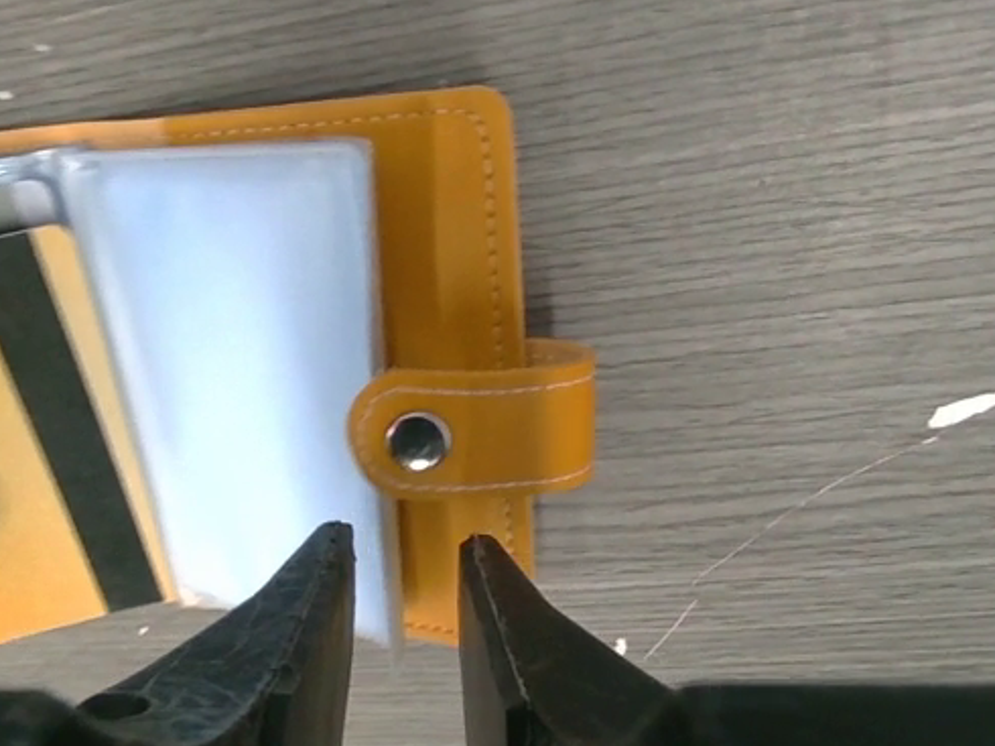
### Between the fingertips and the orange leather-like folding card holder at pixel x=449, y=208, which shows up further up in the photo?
the orange leather-like folding card holder at pixel x=449, y=208

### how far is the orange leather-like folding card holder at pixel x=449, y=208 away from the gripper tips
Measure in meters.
around 0.059m

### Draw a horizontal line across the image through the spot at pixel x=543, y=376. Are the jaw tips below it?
yes

